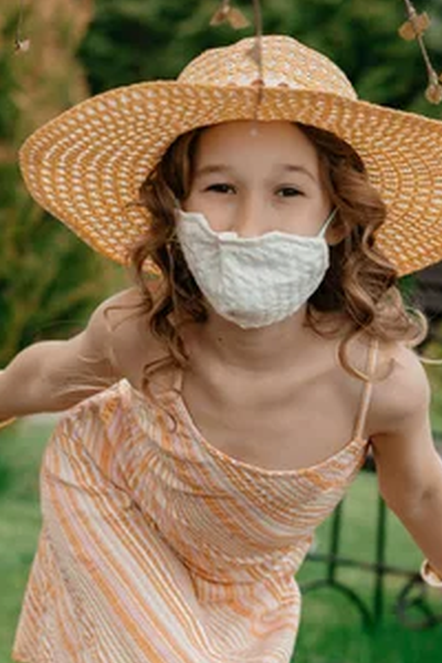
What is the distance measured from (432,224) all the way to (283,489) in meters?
0.52

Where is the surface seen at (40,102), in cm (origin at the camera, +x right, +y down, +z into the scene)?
(-80, -101, 842)

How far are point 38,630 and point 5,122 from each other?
549cm

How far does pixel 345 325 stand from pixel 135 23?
39.2 feet

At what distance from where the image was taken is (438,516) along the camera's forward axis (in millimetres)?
2817

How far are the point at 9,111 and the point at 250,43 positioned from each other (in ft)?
19.3

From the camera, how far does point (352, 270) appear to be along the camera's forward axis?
276 cm

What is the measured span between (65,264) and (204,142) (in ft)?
18.9

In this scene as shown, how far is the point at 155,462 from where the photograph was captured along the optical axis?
2789 mm

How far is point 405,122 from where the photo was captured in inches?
105

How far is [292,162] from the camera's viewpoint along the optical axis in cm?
261

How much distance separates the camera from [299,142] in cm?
264

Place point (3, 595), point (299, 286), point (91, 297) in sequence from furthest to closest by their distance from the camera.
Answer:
point (91, 297)
point (3, 595)
point (299, 286)

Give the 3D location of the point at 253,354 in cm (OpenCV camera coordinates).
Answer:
(5, 3, 271)

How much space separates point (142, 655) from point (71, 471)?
14.0 inches

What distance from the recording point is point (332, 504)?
277cm

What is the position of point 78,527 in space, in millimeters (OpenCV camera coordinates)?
(-215, 295, 2833)

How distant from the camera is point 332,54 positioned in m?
13.0

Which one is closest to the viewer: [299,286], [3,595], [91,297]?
[299,286]

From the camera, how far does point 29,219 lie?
26.9 feet

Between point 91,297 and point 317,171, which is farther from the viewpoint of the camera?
point 91,297

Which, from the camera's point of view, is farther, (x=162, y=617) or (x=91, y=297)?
(x=91, y=297)

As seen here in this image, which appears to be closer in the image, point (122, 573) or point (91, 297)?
point (122, 573)
